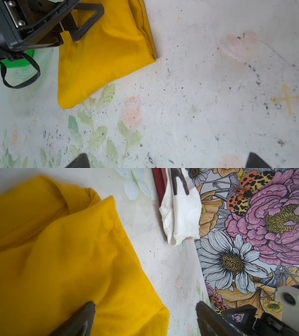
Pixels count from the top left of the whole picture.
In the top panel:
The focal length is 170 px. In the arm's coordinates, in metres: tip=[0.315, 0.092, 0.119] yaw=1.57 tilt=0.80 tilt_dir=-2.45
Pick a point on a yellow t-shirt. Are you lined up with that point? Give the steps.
Yellow t-shirt: pixel (106, 34)
Where the gripper would land if lowered straight down: (218, 125)
Offset right in the image ~ -0.173 m
Offset up in the image ~ 0.123 m
Image right, in the arm's axes = (cos(yaw), sin(yaw)) = (cos(1.57), sin(1.57)) = (0.001, 1.000)
Image up, in the arm's axes = (-sin(yaw), cos(yaw)) = (-1.000, 0.001)
Move = offset right * image right + offset up * image up = -0.173 * (0.001, 1.000) + 0.123 * (-1.000, 0.001) = (-0.123, -0.173) m
Goal = tip + move = (0.315, 0.092) + (-0.123, -0.173) = (0.192, -0.081) m
Distance to move = sqrt((-0.123)**2 + (-0.173)**2) = 0.212 m
Lined up (within 0.02 m)? 0.212 >= 0.02, so no
